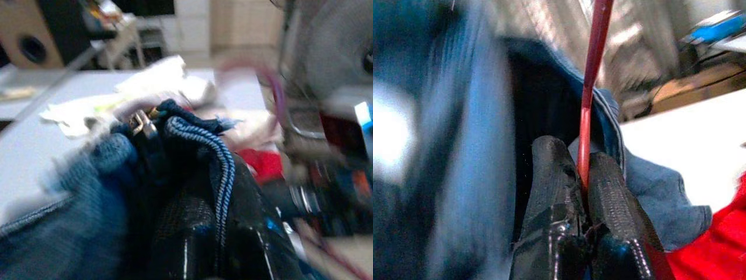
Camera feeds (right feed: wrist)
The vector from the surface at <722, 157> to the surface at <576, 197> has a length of 409 millimetres.
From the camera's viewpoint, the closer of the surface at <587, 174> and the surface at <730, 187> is the surface at <587, 174>.
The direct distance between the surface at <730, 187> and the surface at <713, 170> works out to 46 millimetres.
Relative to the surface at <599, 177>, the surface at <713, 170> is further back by 285 millimetres.
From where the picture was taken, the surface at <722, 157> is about 379 millimetres away.
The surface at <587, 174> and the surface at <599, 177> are 5 millimetres apart.
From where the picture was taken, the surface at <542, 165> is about 75 millimetres away.
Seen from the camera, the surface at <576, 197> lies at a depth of 64 millimetres.
